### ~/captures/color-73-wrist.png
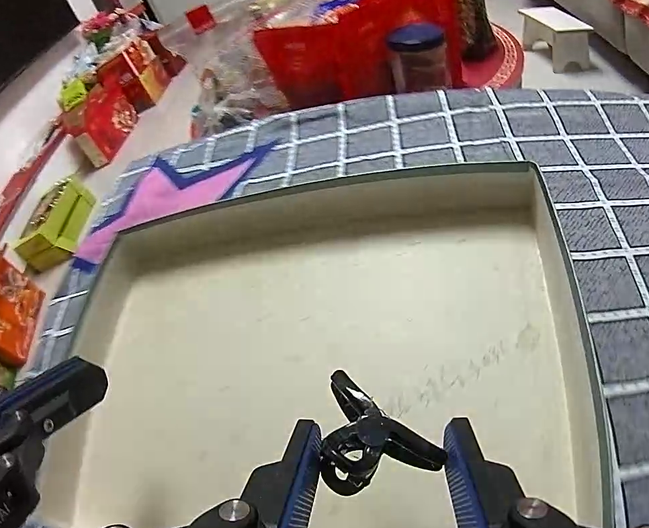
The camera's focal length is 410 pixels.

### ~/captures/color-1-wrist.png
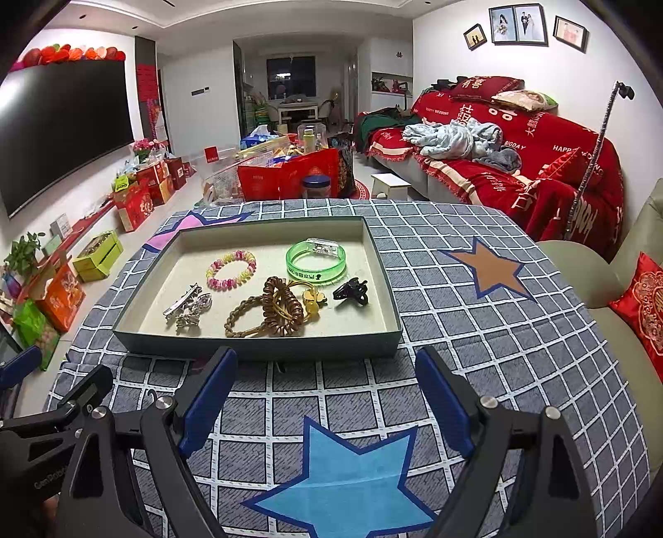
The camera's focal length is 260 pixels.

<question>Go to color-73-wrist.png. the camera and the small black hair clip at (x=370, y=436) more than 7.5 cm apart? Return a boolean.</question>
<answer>true</answer>
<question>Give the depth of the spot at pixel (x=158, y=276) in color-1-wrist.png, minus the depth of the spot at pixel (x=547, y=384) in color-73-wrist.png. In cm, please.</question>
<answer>13.9</answer>
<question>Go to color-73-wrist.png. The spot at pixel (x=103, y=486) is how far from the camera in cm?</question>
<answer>19.8</answer>
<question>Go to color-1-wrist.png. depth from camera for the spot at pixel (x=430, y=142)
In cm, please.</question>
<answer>132.6</answer>
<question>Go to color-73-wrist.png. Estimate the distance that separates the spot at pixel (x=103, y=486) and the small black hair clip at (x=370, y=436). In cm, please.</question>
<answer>19.1</answer>
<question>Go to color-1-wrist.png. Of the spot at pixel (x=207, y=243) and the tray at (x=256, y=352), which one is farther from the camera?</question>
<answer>spot at pixel (x=207, y=243)</answer>
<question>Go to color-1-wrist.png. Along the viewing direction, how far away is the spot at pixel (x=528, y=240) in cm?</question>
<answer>37.9</answer>
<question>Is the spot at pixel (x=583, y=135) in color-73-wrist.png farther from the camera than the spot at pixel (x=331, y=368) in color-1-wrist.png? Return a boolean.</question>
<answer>true</answer>
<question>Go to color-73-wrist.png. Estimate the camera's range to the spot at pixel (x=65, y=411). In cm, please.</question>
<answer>13.7</answer>
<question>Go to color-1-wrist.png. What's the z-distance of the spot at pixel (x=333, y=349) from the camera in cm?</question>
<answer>20.8</answer>
